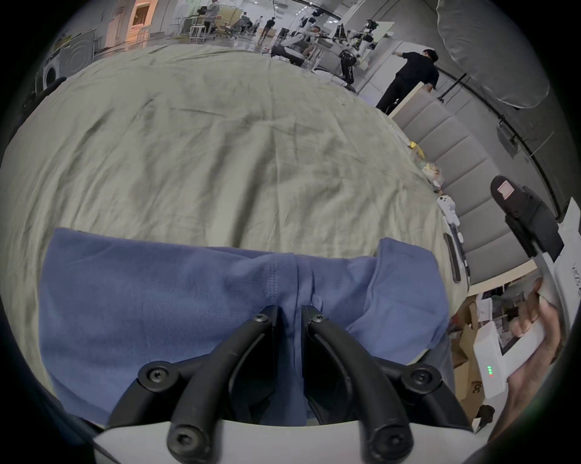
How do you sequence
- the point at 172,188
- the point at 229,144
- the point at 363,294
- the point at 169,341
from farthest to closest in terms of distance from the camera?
the point at 229,144, the point at 363,294, the point at 172,188, the point at 169,341

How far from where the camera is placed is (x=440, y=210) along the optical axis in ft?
1.61

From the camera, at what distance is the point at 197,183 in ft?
0.46

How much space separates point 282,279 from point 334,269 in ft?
0.17

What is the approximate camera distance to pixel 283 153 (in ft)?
0.68

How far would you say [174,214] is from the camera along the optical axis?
0.396 ft

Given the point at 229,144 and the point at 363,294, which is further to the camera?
the point at 229,144

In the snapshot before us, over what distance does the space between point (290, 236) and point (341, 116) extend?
0.42 metres

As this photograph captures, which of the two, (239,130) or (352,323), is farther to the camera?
(239,130)

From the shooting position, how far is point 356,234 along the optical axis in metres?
0.20

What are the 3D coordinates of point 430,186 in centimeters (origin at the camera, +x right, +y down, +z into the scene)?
(57.1, -18.9, 53.7)

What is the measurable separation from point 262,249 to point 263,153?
120 millimetres

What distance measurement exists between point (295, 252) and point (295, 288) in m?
0.04

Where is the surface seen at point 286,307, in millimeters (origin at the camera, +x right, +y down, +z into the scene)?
(-3, 55, 120)

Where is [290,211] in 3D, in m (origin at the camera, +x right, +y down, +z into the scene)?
(-0.001, -0.022, 0.174)

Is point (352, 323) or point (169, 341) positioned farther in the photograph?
point (352, 323)

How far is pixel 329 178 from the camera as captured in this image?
0.23 meters

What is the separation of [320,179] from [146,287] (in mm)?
219

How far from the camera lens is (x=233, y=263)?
118mm

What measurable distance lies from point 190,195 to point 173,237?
0.136 ft

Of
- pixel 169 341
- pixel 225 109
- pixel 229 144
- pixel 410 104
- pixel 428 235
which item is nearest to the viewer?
pixel 169 341

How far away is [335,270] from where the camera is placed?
15.1 cm

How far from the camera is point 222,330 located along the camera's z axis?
0.10 meters
